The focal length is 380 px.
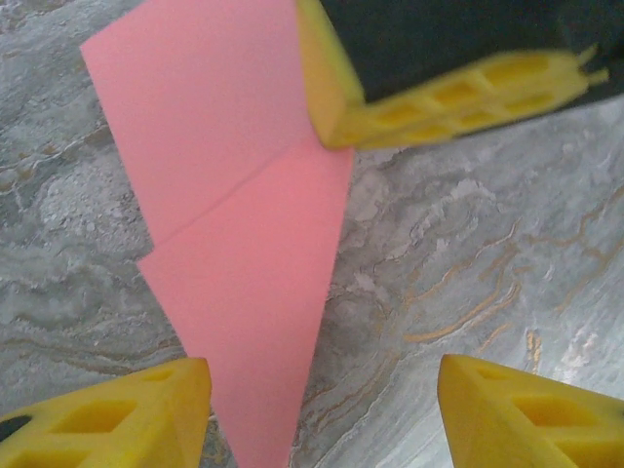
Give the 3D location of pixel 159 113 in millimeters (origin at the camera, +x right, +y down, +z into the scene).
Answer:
(-68, -53, 165)

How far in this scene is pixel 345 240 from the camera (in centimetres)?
16.4

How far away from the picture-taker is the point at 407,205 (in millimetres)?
167

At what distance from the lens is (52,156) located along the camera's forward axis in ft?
0.59

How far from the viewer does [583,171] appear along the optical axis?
167 mm

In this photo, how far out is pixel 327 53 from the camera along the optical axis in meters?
0.07

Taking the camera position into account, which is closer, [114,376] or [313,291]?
[313,291]

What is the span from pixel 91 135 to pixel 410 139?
158 mm

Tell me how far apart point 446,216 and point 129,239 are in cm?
13.9

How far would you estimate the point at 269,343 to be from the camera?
4.94 inches

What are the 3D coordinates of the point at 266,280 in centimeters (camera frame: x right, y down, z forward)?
(-1.6, 1.5, 12.4)

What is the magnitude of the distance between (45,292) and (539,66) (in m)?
0.19

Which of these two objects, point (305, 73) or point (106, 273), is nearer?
point (305, 73)

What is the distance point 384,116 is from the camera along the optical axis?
0.08 m

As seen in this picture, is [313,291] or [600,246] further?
[600,246]

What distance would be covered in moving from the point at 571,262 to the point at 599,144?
57 mm

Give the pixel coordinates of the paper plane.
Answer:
[243,243]

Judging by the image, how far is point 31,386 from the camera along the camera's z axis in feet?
0.51
